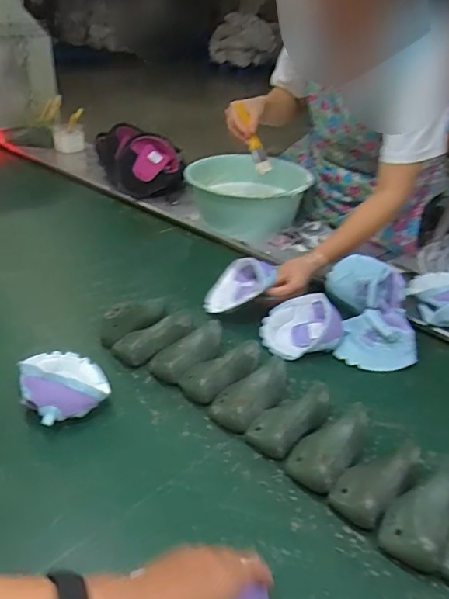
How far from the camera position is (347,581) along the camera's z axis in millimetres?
546

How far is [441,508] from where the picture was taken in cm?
57.2

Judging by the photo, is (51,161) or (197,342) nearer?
(197,342)

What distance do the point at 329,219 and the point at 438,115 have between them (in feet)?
1.329

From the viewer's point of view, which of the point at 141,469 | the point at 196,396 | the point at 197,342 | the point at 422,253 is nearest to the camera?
the point at 141,469

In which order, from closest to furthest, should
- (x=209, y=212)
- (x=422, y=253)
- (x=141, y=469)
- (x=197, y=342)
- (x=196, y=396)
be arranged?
(x=141, y=469), (x=196, y=396), (x=197, y=342), (x=422, y=253), (x=209, y=212)

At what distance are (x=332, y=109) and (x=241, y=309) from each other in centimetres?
53.9

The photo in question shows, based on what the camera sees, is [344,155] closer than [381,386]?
No

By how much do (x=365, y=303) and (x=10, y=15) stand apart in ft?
5.213

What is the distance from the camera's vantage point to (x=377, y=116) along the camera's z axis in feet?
3.419

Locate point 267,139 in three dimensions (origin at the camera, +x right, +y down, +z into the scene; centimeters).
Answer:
(11.7, -43.7, 140.3)

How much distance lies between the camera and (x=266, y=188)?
1347 millimetres

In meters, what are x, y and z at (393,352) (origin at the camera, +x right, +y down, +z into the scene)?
(0.290, 0.092, 0.878)

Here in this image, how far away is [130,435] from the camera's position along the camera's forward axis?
0.712m

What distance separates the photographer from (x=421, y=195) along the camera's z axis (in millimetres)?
1175

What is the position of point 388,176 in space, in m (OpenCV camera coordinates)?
(0.327, -0.246, 1.029)

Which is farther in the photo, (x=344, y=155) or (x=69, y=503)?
(x=344, y=155)

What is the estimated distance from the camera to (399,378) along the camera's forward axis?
2.766 ft

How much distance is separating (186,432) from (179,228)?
715 mm

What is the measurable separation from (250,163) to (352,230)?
41.8 cm

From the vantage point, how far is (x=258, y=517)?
607mm

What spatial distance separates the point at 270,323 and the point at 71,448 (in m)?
0.402

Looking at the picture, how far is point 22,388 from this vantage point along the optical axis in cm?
71.5
